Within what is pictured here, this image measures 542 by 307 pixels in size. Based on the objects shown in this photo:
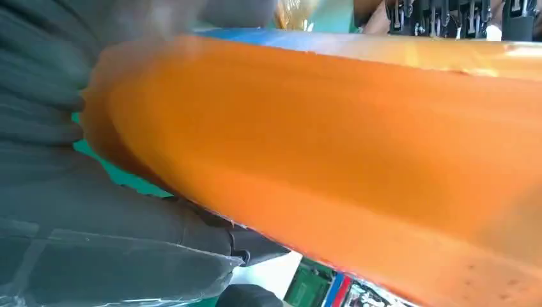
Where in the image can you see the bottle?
[333, 160]

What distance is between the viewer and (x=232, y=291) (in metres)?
0.655
